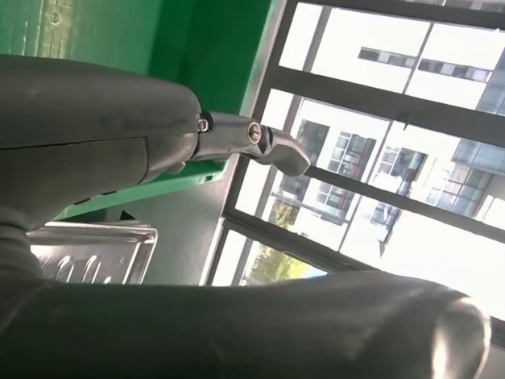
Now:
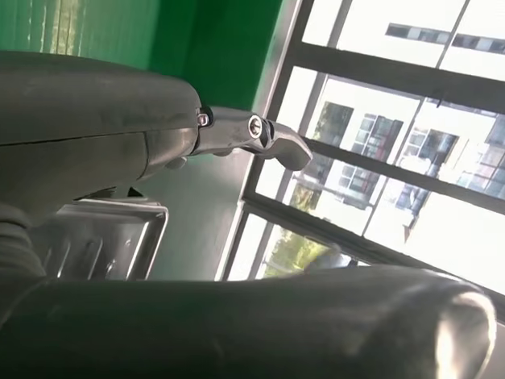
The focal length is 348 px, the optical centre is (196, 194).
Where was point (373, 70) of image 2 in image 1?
[346, 93]
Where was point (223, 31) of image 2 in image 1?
[206, 70]
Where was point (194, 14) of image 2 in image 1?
[180, 54]
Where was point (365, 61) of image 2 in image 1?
[338, 84]
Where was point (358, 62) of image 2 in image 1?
[332, 85]
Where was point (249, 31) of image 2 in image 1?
[229, 70]
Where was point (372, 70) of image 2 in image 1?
[345, 93]
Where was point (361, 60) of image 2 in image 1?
[335, 83]
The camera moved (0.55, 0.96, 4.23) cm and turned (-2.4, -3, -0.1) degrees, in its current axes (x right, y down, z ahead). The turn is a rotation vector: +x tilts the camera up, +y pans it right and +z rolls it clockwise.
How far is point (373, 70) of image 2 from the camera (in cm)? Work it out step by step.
Match in image 1: (346, 93)
Lens distortion: small
Without the rotation = (346, 93) rotated by (2.4, 3, 0.1) degrees = (371, 75)
Shift in y = 75 - 70 = 5 px, too small to triangulate
Depth by eye ~ 196.1 cm
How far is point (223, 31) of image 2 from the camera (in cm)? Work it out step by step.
Match in image 1: (206, 70)
Lens distortion: small
Without the rotation = (206, 70) rotated by (2.4, 3, 0.1) degrees = (225, 53)
Shift in y = 53 - 31 = 22 px
Pixels from centre = 53 - 194 = -141 px
Depth = (focal length * move down - pixels from centre * move ahead) / shift = (348 * 0.96 - (-141) * 4.23) / 22 = (334.08 - (-596.43)) / 22 = 930.51 / 22 = 42.3 cm
